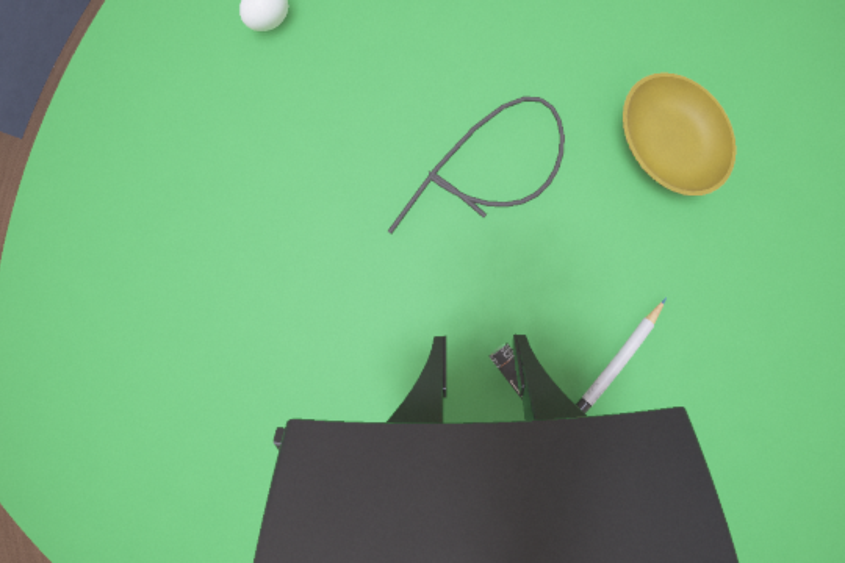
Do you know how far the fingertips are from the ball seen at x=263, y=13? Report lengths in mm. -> 288 mm
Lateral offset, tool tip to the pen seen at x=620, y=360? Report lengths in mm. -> right: 99 mm
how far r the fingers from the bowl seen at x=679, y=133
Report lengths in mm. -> 229 mm
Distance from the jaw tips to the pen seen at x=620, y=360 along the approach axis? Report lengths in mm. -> 61 mm
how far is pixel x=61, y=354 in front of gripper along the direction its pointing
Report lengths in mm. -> 75 mm
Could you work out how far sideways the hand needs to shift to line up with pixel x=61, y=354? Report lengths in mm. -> left: 389 mm
